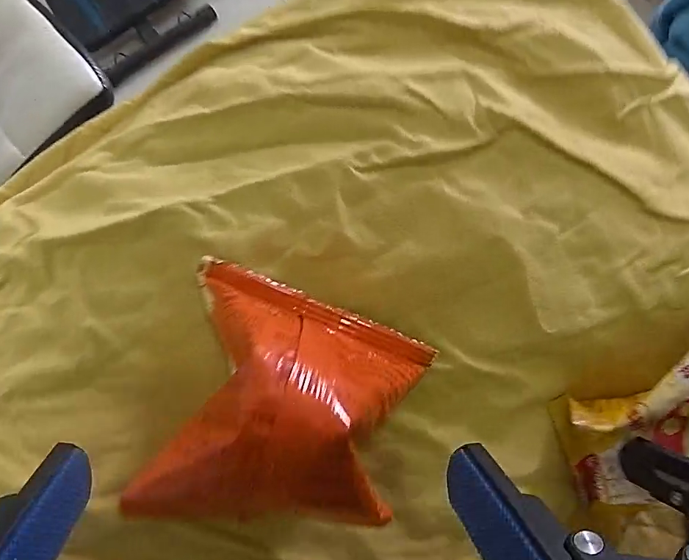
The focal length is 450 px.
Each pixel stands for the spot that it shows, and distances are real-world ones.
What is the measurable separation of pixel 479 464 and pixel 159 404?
10.5 centimetres

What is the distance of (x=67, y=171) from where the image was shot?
0.486 feet

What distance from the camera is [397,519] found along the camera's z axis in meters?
0.151

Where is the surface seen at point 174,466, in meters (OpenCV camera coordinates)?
(-0.045, 0.050, 0.107)

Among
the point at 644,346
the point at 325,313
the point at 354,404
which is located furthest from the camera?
the point at 644,346

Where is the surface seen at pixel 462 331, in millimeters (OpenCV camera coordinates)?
(41, 17, 153)

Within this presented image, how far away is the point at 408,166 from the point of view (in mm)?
153

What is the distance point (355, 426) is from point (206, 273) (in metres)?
0.069

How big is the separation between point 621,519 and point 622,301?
98mm

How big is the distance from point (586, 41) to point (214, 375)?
0.218 m

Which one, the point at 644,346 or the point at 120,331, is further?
the point at 644,346

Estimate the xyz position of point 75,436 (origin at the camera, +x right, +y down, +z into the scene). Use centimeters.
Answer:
(-9.5, 5.6, 13.3)

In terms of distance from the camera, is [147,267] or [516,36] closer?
[147,267]

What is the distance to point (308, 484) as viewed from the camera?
0.361ft

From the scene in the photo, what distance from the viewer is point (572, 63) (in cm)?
16.6

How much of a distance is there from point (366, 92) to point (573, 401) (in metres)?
0.140

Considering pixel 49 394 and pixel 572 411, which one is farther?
pixel 572 411

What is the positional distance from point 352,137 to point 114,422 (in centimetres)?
13.0

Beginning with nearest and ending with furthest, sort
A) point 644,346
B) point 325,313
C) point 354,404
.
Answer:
point 354,404
point 325,313
point 644,346

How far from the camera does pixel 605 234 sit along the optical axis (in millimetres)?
161

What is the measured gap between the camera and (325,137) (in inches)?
5.97

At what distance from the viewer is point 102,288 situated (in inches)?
5.47

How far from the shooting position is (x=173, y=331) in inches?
5.58
